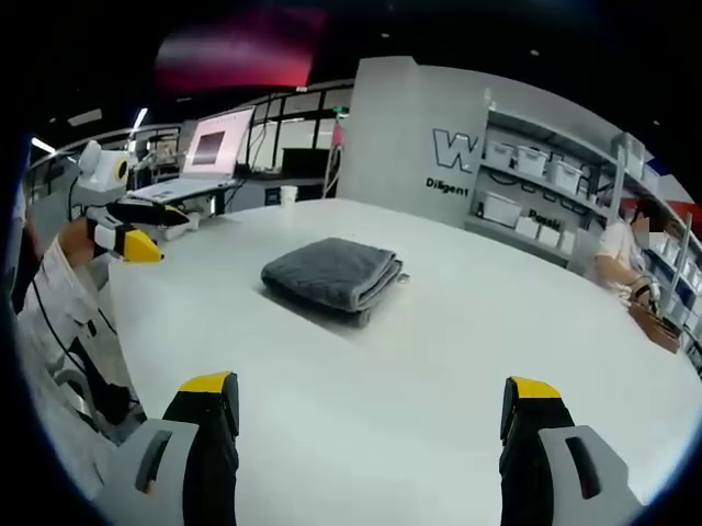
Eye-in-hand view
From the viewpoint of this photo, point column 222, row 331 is 24.5 cm away.
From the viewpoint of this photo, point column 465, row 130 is 209.4 cm away.
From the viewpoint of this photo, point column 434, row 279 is 46.9 cm away.
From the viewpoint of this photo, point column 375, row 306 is 35.1 cm away.
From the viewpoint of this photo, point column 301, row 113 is 350.4 cm away.
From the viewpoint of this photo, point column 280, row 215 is 80.0 cm away.
